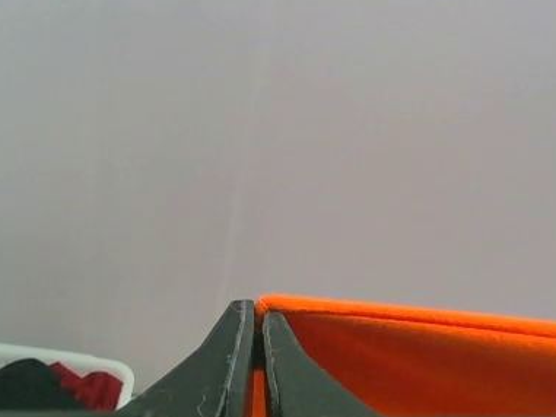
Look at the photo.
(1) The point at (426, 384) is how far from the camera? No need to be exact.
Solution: 14 cm
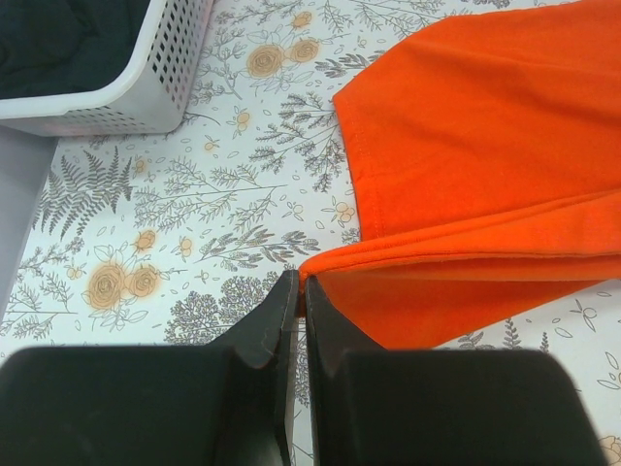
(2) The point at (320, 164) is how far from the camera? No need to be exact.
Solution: 32 cm
